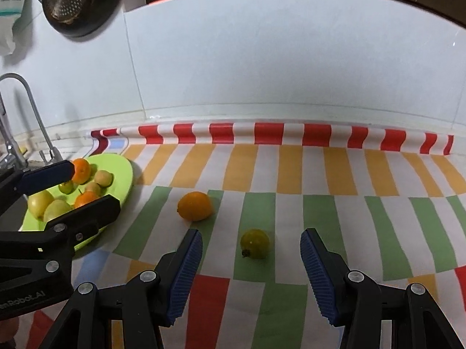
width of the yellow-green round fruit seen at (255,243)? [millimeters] 27
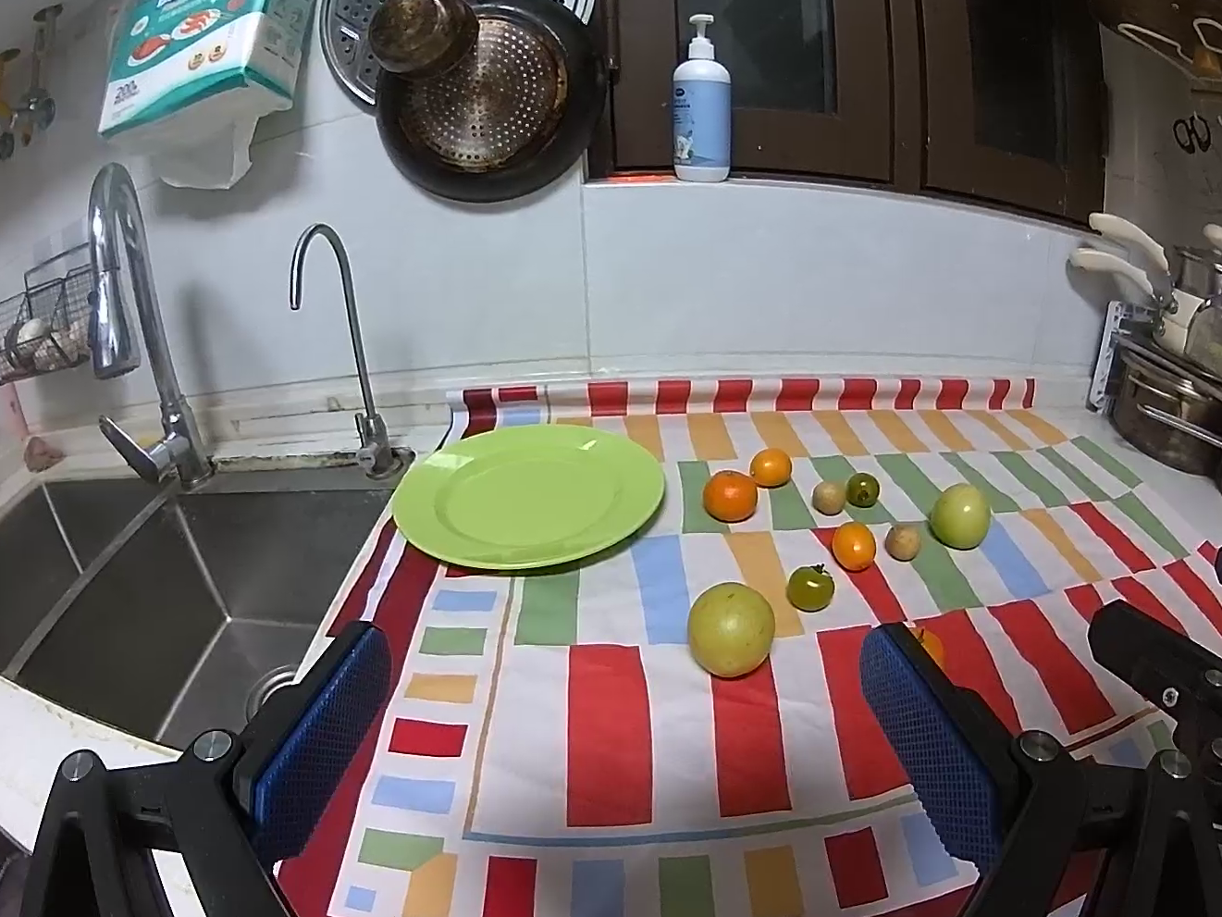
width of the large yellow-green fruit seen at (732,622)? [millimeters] 46
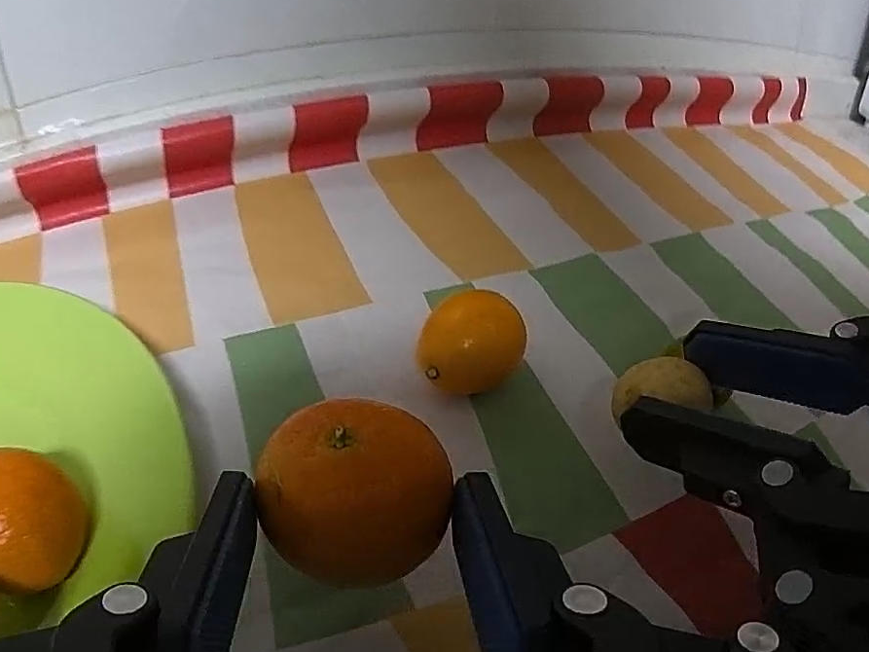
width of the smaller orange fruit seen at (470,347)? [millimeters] 36
